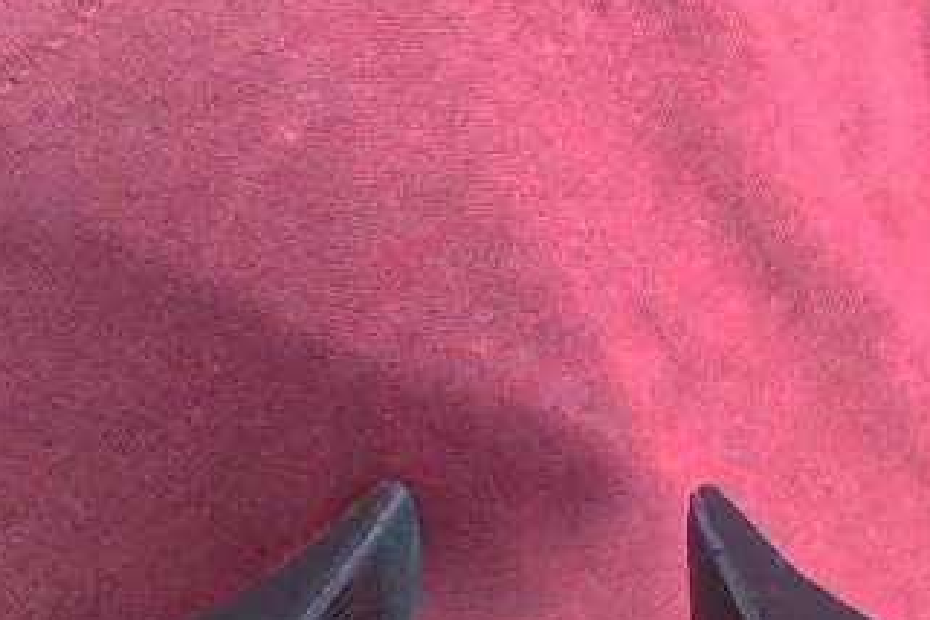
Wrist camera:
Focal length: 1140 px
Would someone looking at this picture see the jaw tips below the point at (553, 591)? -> No.
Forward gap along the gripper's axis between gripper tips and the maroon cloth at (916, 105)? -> Around 6.0 centimeters.
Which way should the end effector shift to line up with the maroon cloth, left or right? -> Right.
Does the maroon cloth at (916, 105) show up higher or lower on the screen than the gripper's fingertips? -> Higher.
